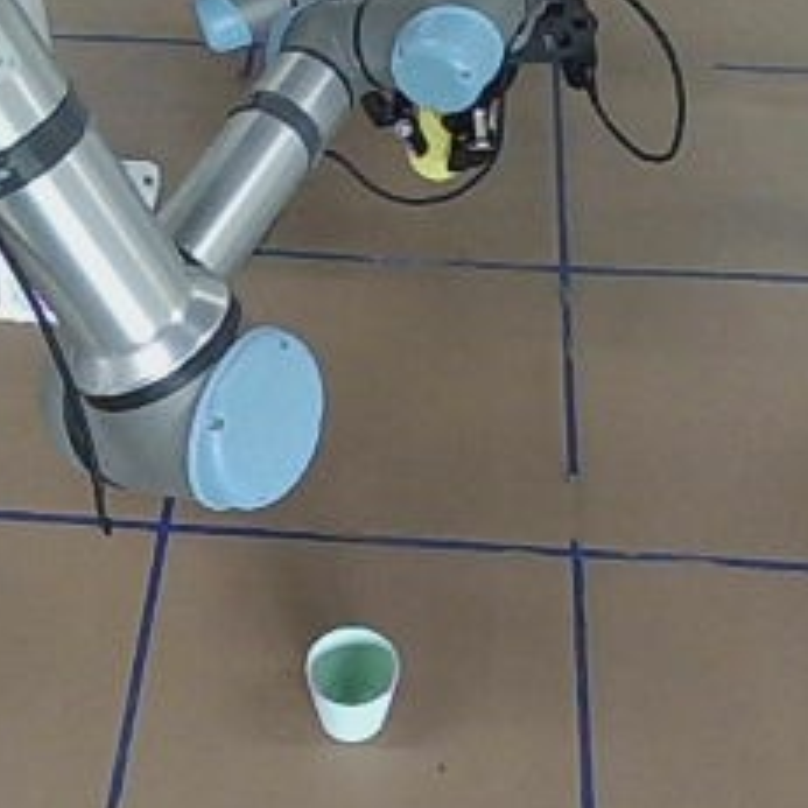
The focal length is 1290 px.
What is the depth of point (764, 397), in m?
1.354
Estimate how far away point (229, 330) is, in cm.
79.2
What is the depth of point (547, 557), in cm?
123.5
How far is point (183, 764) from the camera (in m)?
1.109
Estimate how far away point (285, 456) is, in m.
0.839
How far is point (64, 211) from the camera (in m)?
0.731
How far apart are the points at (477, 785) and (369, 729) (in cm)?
10.4
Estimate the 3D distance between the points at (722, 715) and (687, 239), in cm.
63.0
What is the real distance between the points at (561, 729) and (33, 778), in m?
0.456
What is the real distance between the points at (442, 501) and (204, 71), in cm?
75.1
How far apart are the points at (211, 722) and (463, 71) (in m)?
0.570
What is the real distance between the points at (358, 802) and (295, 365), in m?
0.420
